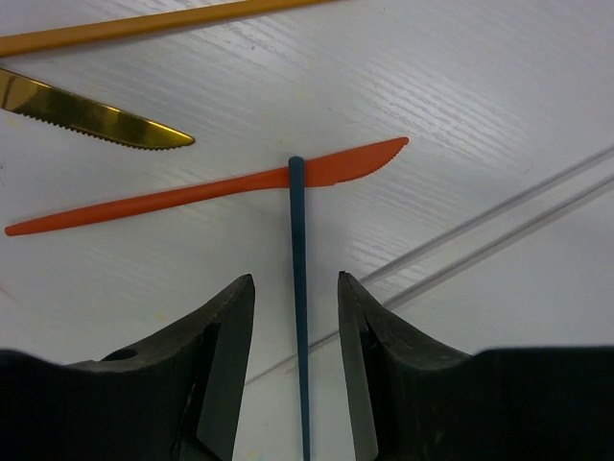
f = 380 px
More than 40 centimeters between the camera and the dark stick seen at (296, 221)?
no
Are the camera and the plastic knife seen at (192, 196) separated by more than 7.7 centimeters?
yes
Depth of point (129, 132) from the viewer, in cm?
I'd estimate 16.2 centimeters.
how far away is the thin stick seen at (298, 241) from the serrated knife seen at (92, 116)
In cm, please.
Around 10.4 centimeters, point to point.
Along the viewing direction, how far away is point (578, 23), in cm?
Point (578, 23) sits about 15.3 centimeters away.
In this picture, how far from the camera is the serrated knife seen at (92, 116), in cm?
It's 15.8 centimeters away.
